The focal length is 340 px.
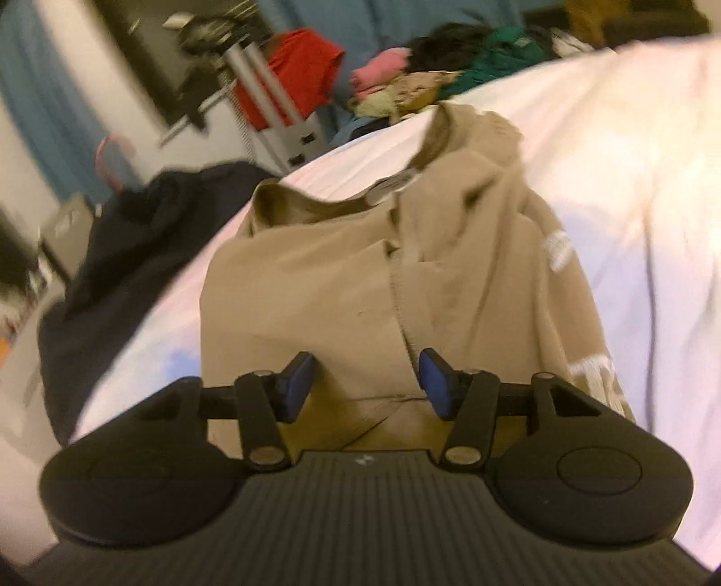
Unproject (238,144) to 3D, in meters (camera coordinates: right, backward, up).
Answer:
(-0.589, -1.382, 0.630)

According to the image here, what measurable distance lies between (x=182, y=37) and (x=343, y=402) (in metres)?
0.90

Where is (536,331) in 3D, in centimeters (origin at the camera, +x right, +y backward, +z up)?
(7.5, -13.3, -2.2)

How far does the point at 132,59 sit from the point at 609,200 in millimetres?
1953

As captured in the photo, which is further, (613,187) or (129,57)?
(129,57)

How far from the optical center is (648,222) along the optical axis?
159 mm

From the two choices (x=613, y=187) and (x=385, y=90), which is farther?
(x=385, y=90)

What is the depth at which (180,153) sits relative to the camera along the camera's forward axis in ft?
4.53

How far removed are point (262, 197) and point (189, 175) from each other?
19.0 centimetres

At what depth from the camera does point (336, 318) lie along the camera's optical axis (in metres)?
0.15

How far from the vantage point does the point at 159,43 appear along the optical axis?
1.12 m

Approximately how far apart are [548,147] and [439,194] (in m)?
0.13

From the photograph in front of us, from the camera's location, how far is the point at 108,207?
0.32 metres

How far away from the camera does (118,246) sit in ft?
1.05

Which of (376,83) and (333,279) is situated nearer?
(333,279)

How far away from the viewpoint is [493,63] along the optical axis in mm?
814

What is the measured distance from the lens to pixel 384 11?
1.00 m

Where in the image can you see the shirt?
(361, 271)
